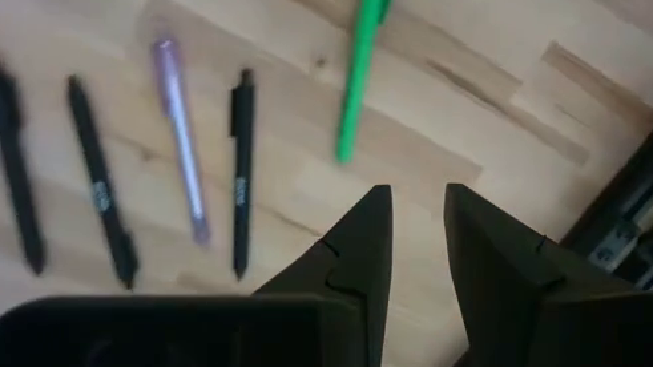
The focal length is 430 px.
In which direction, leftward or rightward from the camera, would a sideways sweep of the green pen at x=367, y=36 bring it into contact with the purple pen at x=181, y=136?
leftward
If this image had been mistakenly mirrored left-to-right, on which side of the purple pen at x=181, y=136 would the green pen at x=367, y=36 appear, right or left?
left
